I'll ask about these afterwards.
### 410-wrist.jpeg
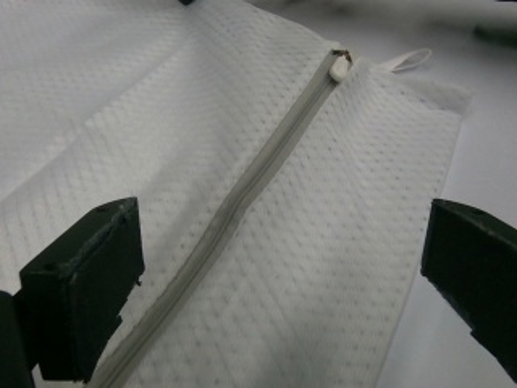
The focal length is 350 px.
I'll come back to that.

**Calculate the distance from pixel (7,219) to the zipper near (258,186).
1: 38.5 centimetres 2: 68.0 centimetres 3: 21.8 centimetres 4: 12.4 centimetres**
4: 12.4 centimetres

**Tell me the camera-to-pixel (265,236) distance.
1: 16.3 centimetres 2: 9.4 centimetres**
1: 16.3 centimetres

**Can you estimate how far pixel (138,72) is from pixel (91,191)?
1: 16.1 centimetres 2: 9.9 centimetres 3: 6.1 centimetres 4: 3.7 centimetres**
2: 9.9 centimetres

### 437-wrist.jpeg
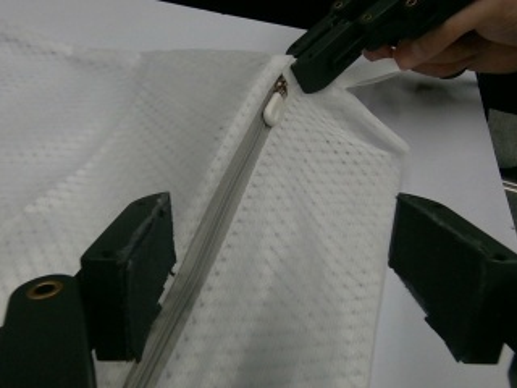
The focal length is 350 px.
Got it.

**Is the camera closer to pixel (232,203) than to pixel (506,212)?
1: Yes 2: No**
1: Yes

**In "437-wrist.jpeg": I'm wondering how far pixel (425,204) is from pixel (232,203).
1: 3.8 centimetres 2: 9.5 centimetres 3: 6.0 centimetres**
2: 9.5 centimetres

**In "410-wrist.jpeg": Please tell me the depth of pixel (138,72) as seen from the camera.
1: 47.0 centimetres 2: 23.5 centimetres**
2: 23.5 centimetres

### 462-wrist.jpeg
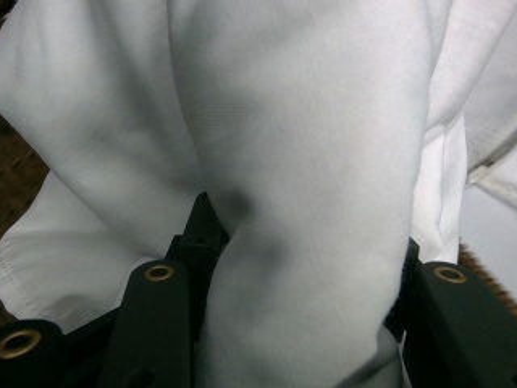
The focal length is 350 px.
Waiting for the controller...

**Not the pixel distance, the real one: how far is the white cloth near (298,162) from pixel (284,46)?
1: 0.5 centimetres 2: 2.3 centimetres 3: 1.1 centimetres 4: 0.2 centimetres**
2: 2.3 centimetres

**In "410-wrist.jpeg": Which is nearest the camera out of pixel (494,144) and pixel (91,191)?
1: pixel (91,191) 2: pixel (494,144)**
1: pixel (91,191)

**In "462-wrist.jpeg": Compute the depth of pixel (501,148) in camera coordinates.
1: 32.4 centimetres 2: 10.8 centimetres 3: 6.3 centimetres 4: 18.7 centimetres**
1: 32.4 centimetres

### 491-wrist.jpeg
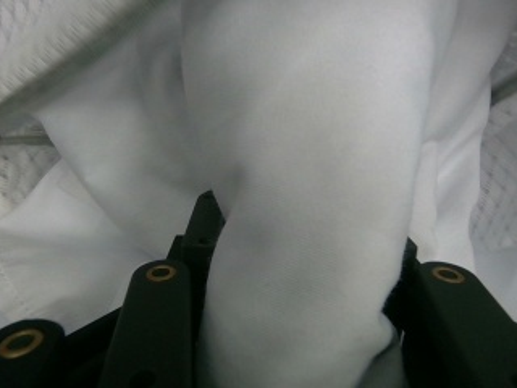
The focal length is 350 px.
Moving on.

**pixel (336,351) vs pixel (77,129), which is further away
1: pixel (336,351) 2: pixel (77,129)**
2: pixel (77,129)

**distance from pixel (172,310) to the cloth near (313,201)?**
3.3 centimetres

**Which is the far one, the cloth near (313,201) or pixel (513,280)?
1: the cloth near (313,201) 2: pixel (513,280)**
2: pixel (513,280)

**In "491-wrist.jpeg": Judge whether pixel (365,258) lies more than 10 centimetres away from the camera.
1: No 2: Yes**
1: No

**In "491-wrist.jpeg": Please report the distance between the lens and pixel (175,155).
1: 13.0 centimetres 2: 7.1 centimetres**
1: 13.0 centimetres

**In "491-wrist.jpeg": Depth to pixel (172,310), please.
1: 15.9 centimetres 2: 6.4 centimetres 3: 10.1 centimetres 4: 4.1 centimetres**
2: 6.4 centimetres

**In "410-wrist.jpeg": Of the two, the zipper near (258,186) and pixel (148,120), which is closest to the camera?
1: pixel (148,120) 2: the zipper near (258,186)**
2: the zipper near (258,186)

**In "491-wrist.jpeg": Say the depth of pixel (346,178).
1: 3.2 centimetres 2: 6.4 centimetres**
2: 6.4 centimetres

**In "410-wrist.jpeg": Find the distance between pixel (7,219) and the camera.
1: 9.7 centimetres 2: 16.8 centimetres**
2: 16.8 centimetres

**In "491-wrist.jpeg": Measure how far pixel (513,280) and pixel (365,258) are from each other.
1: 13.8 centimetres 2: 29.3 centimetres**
1: 13.8 centimetres

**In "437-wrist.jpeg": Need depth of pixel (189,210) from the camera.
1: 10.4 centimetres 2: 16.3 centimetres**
2: 16.3 centimetres

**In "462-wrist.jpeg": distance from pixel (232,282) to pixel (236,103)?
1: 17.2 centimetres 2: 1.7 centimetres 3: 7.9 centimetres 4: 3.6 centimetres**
4: 3.6 centimetres

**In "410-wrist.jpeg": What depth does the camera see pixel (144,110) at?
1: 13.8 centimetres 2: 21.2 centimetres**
2: 21.2 centimetres

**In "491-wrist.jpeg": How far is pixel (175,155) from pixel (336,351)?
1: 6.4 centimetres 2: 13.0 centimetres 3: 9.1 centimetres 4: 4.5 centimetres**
3: 9.1 centimetres

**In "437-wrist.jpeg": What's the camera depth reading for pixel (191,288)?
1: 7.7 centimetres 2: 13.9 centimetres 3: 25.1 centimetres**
2: 13.9 centimetres

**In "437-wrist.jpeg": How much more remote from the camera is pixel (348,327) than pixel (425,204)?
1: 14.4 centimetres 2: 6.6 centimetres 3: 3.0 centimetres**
2: 6.6 centimetres

